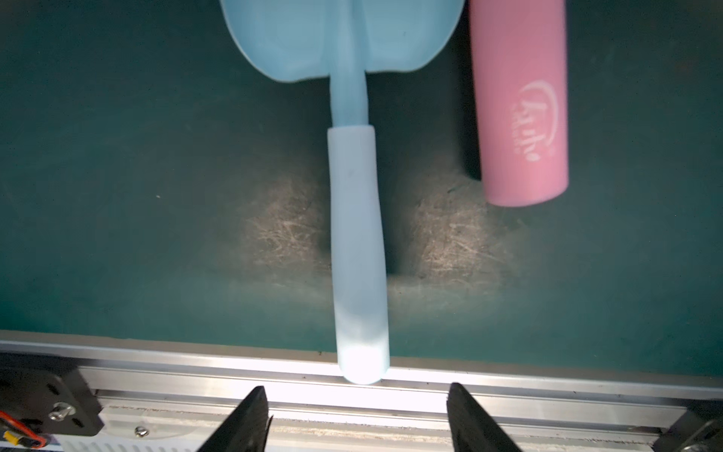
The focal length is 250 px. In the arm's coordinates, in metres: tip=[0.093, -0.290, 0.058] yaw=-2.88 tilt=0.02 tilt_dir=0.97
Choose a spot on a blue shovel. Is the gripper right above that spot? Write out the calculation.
Blue shovel: pixel (358, 235)
Going straight down, the gripper lands at: (359, 323)
Error right in the image ≈ -0.001 m
Error up in the image ≈ 0.041 m
Image right, in the arm's axes = (cos(yaw), sin(yaw)) = (cos(-2.88), sin(-2.88)) = (-0.966, -0.259)
Image up, in the arm's axes = (-sin(yaw), cos(yaw)) = (0.259, -0.966)
Move = error right · image right + error up · image up = -0.001 · (-0.966, -0.259) + 0.041 · (0.259, -0.966) = (0.012, -0.039) m
Target = tip + move = (0.093, -0.290) + (0.012, -0.039) = (0.105, -0.329) m
Distance to move = √(0.012² + (-0.039)²) = 0.041 m
Lined up (within 0.02 m)? 0.041 ≥ 0.02, so no
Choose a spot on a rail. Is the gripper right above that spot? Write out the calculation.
Rail: pixel (547, 387)
Going straight down, the gripper lands at: (359, 323)
Error right in the image ≈ 0.124 m
Error up in the image ≈ -0.068 m
Image right, in the arm's axes = (cos(yaw), sin(yaw)) = (cos(-2.88), sin(-2.88)) = (-0.966, -0.259)
Image up, in the arm's axes = (-sin(yaw), cos(yaw)) = (0.259, -0.966)
Move = error right · image right + error up · image up = 0.124 · (-0.966, -0.259) + (-0.068) · (0.259, -0.966) = (-0.137, 0.034) m
Target = tip + move = (0.093, -0.290) + (-0.137, 0.034) = (-0.044, -0.256) m
Distance to move = √((-0.137)² + 0.034²) = 0.141 m
Lined up (within 0.02 m)? 0.141 ≥ 0.02, so no
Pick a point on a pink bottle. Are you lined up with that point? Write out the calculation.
Pink bottle: pixel (520, 98)
Going straight down, the gripper lands at: (359, 323)
Error right in the image ≈ 0.052 m
Error up in the image ≈ 0.089 m
Image right, in the arm's axes = (cos(yaw), sin(yaw)) = (cos(-2.88), sin(-2.88)) = (-0.966, -0.259)
Image up, in the arm's axes = (-sin(yaw), cos(yaw)) = (0.259, -0.966)
Move = error right · image right + error up · image up = 0.052 · (-0.966, -0.259) + 0.089 · (0.259, -0.966) = (-0.027, -0.099) m
Target = tip + move = (0.093, -0.290) + (-0.027, -0.099) = (0.066, -0.389) m
Distance to move = √((-0.027)² + (-0.099)²) = 0.103 m
Lined up (within 0.02 m)? 0.103 ≥ 0.02, so no
